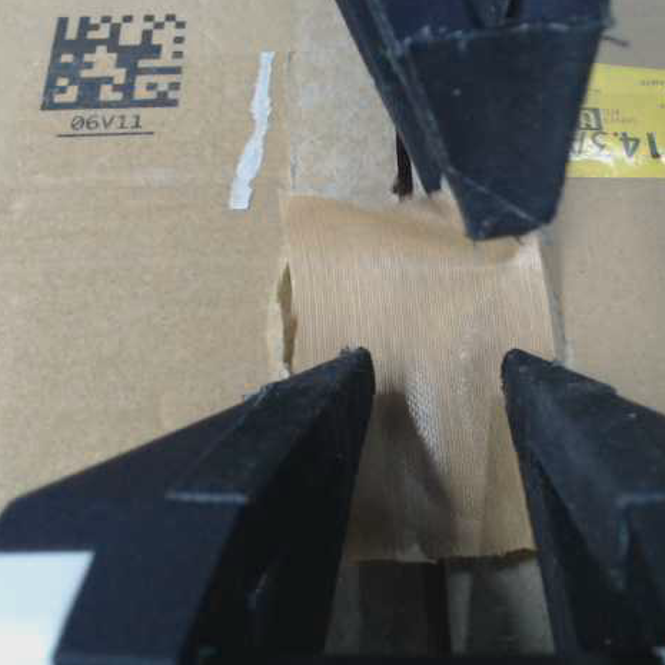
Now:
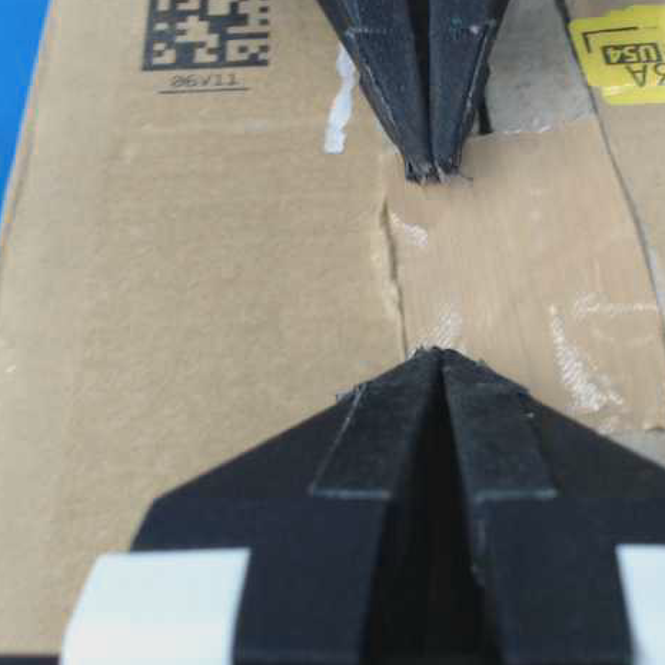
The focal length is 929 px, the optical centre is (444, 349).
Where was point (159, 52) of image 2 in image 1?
[61, 88]
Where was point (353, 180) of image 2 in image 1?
[256, 248]
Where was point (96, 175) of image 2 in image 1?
out of view
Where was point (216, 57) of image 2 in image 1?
[122, 96]
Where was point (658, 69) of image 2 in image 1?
[596, 138]
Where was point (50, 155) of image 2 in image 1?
out of view
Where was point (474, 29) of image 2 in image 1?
moved
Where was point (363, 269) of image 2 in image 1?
[256, 352]
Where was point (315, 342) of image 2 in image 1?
hidden
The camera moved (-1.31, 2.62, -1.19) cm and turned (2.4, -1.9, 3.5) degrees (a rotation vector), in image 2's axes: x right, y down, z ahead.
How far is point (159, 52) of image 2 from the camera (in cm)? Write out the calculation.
In image 1: (61, 88)
Lens distortion: small
With the camera's turn undone = (61, 88) rotated by (-2.4, 1.9, -3.5) degrees = (87, 155)
Disparity in y = 155 - 52 = 103 px
Pixels from centre = 155 - 349 = -194 px
Depth = (focal length · move down - pixels from centre · move ahead) / disparity = (929 · 2.62 - (-194) · (-1.19)) / 103 = (2433.98 - 230.86) / 103 = 2203.12 / 103 = 21.4 cm
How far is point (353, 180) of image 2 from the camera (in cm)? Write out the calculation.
In image 1: (256, 248)
Lens distortion: small
With the camera's turn undone = (256, 248) rotated by (-2.4, 1.9, -3.5) degrees = (284, 298)
Disparity in y = 298 - 180 = 118 px
Pixels from centre = 298 - 349 = -51 px
Depth = (focal length · move down - pixels from centre · move ahead) / disparity = (929 · 2.62 - (-51) · (-1.19)) / 118 = (2433.98 - 60.69) / 118 = 2373.29 / 118 = 20.1 cm
